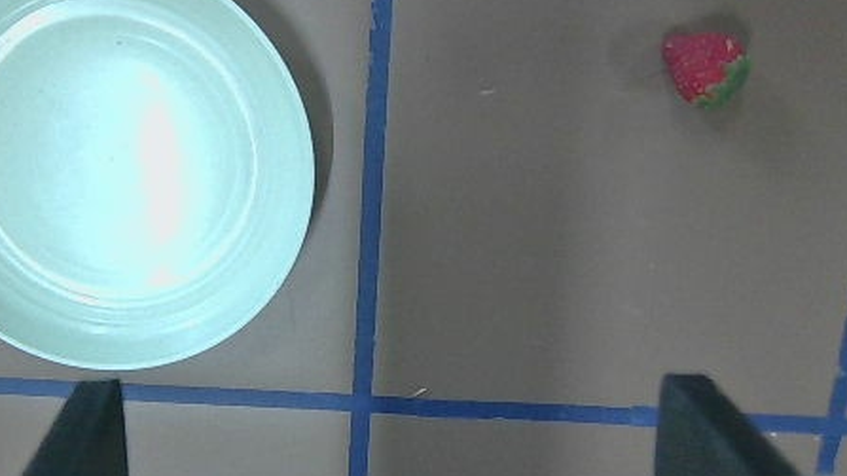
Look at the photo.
(1) Say someone nudges the pale mint plate at pixel column 103, row 165 straight away from the middle of the picture. Would it slide left or right?
Solution: Left
(2) To measure how far the red strawberry at pixel column 709, row 61 is from the gripper, holding the tape's zero end at the red strawberry at pixel column 709, row 61, which way would the tape run as seen from the camera, left or right?
Solution: Left
